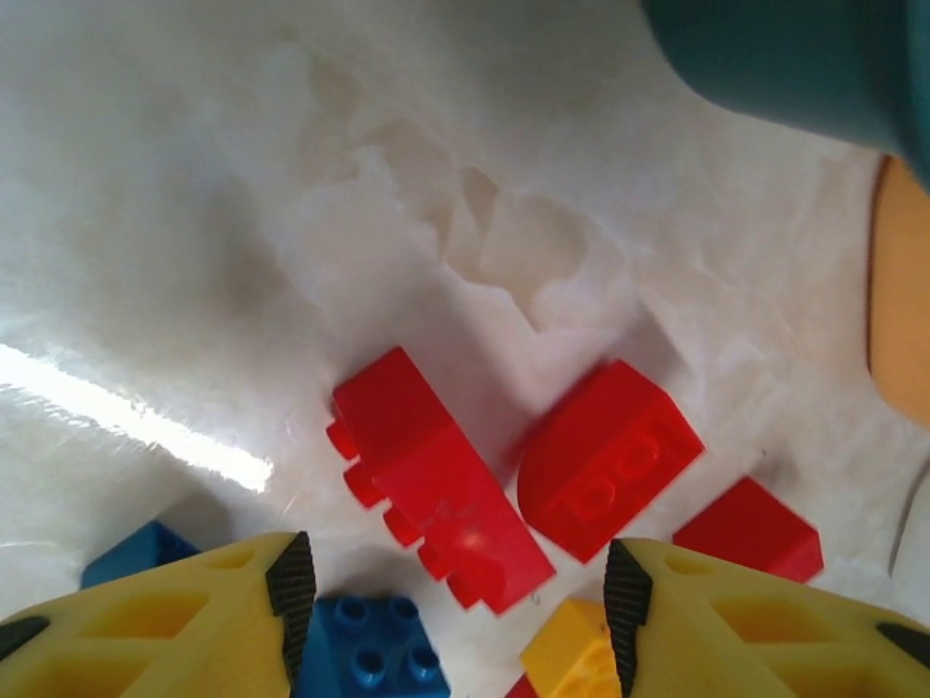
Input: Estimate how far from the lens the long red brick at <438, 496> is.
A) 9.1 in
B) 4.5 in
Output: B
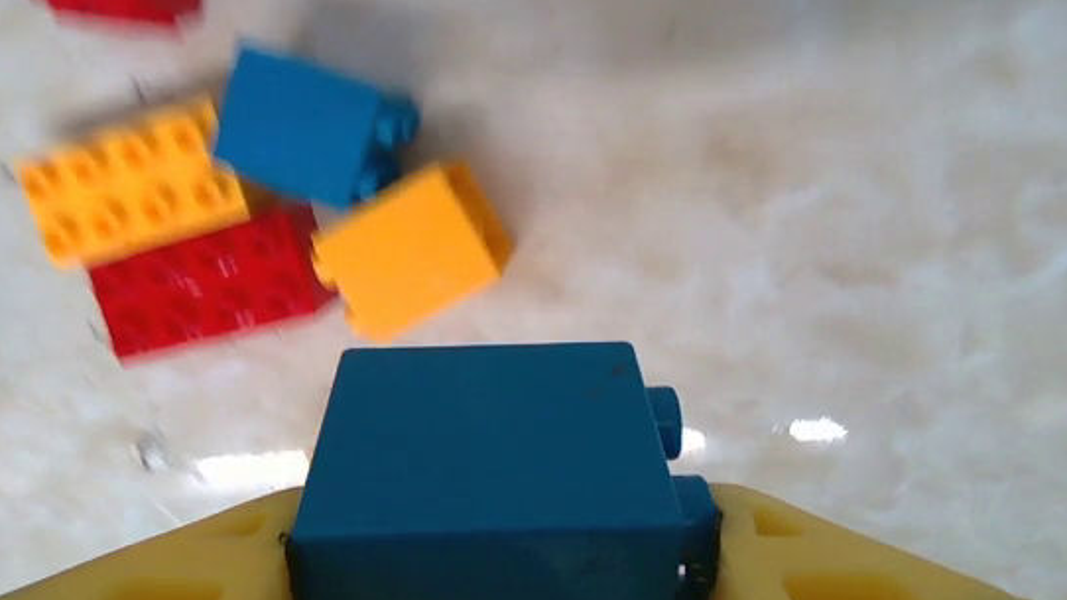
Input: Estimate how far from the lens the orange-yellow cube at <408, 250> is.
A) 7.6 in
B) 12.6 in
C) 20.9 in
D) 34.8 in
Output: A
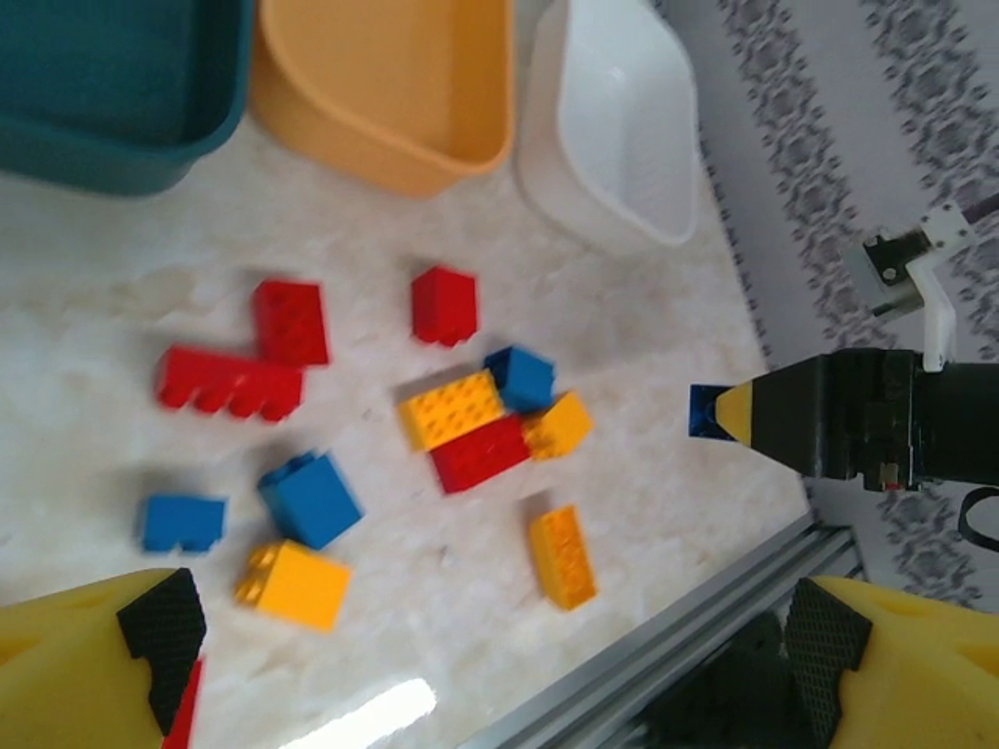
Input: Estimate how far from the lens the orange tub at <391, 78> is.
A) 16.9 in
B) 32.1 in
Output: A
